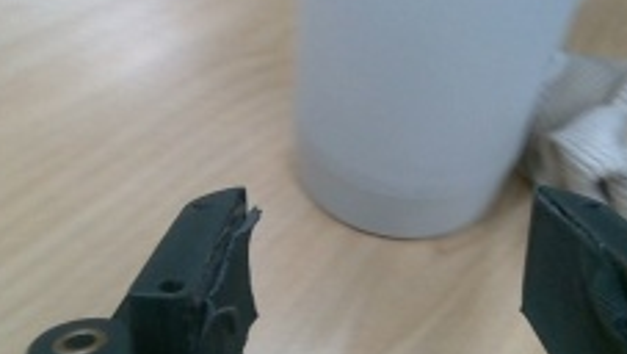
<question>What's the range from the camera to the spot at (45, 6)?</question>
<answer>Approximately 299mm.</answer>
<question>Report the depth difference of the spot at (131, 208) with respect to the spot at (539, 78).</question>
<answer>Around 40mm, I think.</answer>
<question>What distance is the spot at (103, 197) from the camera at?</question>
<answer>About 222mm.</answer>
